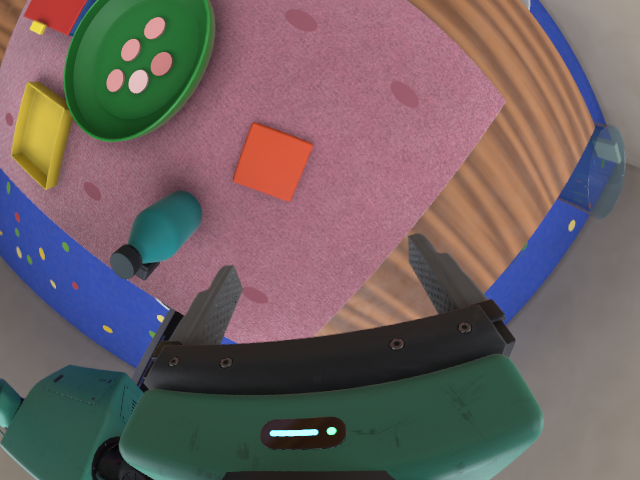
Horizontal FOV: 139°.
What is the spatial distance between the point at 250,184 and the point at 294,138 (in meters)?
0.086

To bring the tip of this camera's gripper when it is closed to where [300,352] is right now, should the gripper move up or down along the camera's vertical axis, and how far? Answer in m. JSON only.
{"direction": "down", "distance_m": 0.017}

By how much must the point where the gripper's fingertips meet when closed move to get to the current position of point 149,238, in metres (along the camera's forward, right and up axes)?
(0.083, -0.187, 0.017)

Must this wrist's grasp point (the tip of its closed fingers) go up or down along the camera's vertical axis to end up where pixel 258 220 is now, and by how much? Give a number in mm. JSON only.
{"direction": "up", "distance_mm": 44}

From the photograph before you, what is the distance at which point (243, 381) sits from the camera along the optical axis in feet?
0.208

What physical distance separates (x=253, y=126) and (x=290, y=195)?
0.352ft

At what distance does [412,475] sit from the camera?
0.034m

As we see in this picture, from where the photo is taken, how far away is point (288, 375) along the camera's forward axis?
64 mm

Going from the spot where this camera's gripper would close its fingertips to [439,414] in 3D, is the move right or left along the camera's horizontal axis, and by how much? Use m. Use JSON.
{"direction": "right", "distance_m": 0.025}

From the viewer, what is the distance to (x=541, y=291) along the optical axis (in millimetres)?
1512

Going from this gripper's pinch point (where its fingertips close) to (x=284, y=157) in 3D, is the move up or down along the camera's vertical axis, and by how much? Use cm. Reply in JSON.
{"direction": "up", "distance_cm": 12.4}

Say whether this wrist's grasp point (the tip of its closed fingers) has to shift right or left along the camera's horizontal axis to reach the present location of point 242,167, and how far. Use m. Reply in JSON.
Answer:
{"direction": "left", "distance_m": 0.105}

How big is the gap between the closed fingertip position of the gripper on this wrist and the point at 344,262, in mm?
254

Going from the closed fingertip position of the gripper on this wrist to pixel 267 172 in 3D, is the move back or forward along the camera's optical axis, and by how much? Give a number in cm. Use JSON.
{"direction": "forward", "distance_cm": 17.8}

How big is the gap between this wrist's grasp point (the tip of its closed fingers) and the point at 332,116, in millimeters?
239

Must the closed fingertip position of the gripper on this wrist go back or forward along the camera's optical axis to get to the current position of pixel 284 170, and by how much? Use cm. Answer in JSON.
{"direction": "forward", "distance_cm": 17.8}

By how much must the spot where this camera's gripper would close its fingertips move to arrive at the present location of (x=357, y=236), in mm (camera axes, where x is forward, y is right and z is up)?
(233, 56, 20)

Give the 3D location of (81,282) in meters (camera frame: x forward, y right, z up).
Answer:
(1.280, -1.651, -0.294)

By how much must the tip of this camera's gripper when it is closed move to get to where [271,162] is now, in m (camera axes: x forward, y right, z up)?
(0.173, -0.065, 0.118)

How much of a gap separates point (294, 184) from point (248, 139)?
3.45 inches
